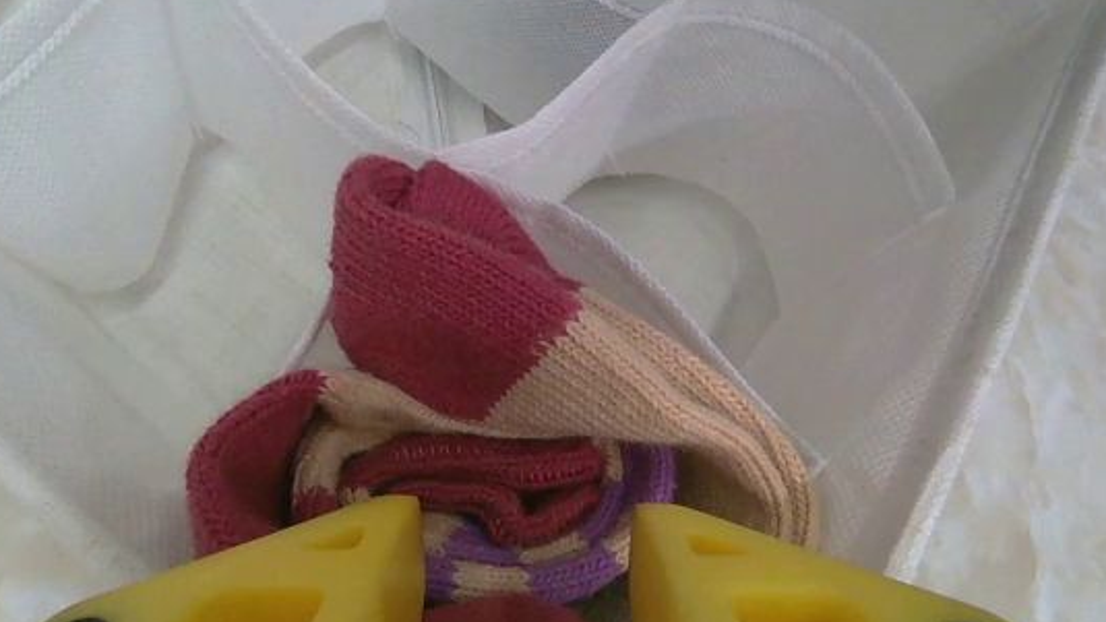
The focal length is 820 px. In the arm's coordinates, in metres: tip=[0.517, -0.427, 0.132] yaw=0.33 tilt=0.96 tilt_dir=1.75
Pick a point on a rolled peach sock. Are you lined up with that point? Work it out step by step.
Rolled peach sock: at (490, 422)
Going straight down, the gripper lands at: (526, 541)
Error right in the image ≈ -0.005 m
Error up in the image ≈ 0.012 m
Image right, in the arm's axes = (cos(yaw), sin(yaw)) = (cos(0.33), sin(0.33)) = (0.946, 0.324)
Image up, in the arm's axes = (-sin(yaw), cos(yaw)) = (-0.324, 0.946)
Move = error right × image right + error up × image up = -0.005 × (0.946, 0.324) + 0.012 × (-0.324, 0.946) = (-0.009, 0.010) m
New position = tip + move = (0.517, -0.427) + (-0.009, 0.010) = (0.508, -0.417) m
Length of the move = √((-0.009)² + 0.010²) = 0.013 m
Lined up (within 0.02 m)? 0.013 < 0.02, so yes
